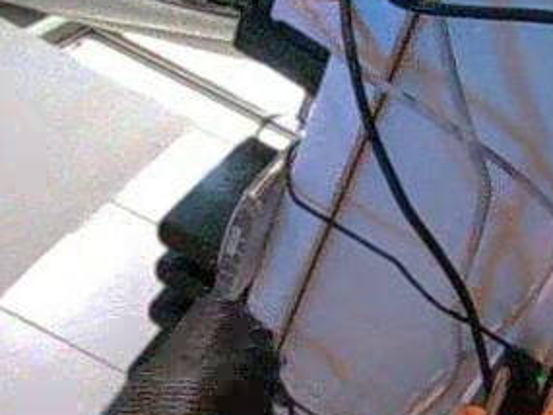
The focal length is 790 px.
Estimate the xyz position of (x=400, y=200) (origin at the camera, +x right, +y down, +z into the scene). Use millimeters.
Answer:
(72, -4, 449)

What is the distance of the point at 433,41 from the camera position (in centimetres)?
46.6

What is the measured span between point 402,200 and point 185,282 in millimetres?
381

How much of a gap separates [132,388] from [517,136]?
0.441 m

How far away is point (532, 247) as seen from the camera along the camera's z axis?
0.520 meters

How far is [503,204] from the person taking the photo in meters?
0.509

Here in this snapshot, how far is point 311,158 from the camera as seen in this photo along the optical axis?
536 mm

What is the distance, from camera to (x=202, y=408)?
0.072 meters

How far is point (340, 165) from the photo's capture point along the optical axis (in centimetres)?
53.0

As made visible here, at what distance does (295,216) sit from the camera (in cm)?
56.4

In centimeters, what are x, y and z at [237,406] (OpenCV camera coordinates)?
(-0.4, 2.0, 7.8)

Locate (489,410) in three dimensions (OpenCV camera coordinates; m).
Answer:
(0.109, 0.104, 0.384)

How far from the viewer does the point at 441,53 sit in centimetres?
42.2

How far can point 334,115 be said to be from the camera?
511 mm

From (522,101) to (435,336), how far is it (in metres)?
0.205
